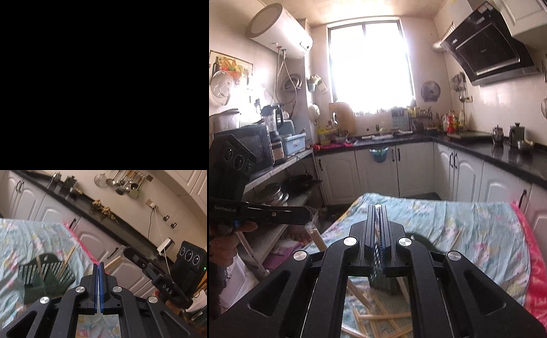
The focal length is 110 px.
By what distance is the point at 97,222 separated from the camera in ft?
2.600

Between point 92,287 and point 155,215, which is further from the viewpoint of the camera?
point 155,215

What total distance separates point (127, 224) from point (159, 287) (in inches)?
48.57

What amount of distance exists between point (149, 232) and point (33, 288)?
134.2 cm

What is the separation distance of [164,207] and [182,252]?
1231mm

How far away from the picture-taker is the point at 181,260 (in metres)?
0.201

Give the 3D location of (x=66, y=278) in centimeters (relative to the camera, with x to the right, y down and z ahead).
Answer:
(-12.5, 8.6, 36.6)

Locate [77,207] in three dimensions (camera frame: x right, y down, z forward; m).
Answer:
(-0.192, -0.338, 0.769)

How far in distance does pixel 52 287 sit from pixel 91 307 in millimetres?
289

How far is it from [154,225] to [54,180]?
1.296 m

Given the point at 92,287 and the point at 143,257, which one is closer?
the point at 92,287

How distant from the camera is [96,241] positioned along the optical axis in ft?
2.883

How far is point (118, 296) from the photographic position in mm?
78

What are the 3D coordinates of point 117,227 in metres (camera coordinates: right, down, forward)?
(0.134, -0.246, 1.032)

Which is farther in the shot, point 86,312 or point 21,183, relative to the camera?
point 21,183

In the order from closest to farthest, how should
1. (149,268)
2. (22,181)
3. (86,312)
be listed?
(86,312), (149,268), (22,181)

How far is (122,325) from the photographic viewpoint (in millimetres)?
59

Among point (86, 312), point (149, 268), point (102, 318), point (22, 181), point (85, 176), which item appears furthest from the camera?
point (85, 176)

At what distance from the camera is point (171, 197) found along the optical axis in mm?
1081

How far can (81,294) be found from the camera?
7.7cm

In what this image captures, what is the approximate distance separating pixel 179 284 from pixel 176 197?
1385 millimetres

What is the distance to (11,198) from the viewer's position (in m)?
0.844

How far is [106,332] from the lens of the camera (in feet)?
1.231
